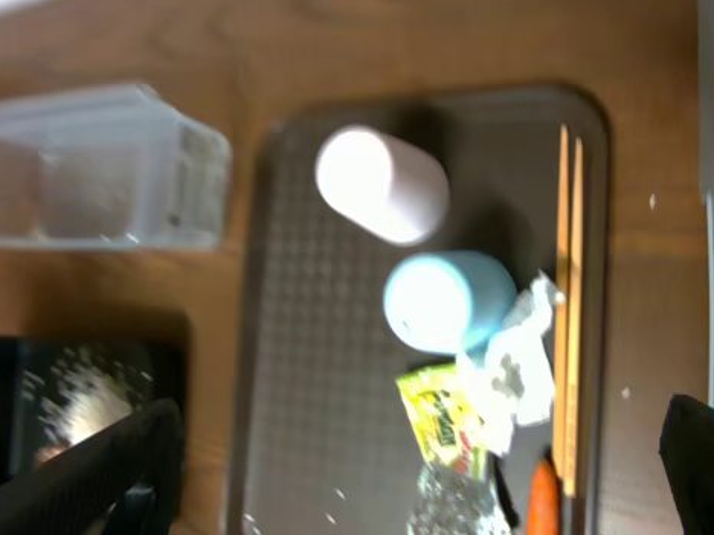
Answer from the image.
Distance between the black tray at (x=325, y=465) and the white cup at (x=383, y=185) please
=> 23.8 cm.
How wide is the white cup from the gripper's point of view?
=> 6.4 cm.
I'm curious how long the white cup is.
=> 10.2 cm.
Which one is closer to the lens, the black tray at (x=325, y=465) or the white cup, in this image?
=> The white cup.
